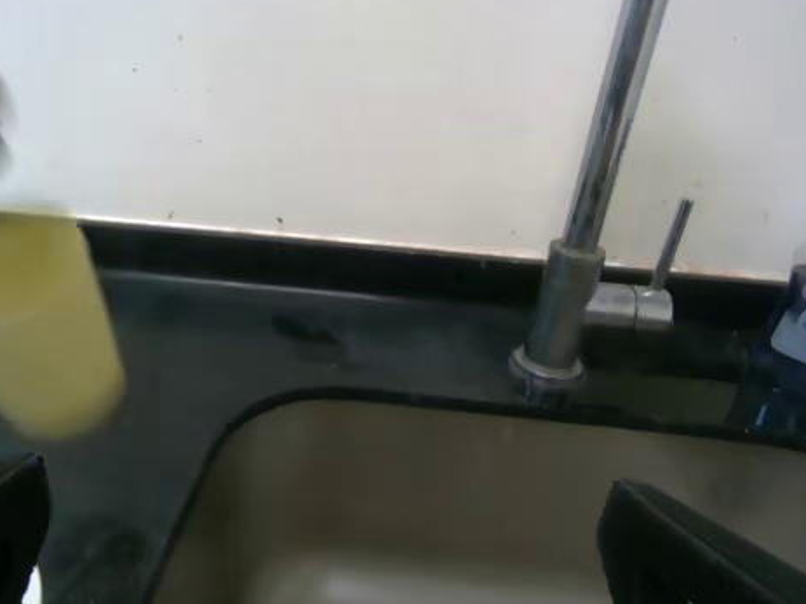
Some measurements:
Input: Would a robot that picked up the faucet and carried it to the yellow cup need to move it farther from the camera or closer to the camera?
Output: Closer.
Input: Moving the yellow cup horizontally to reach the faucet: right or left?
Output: Right.
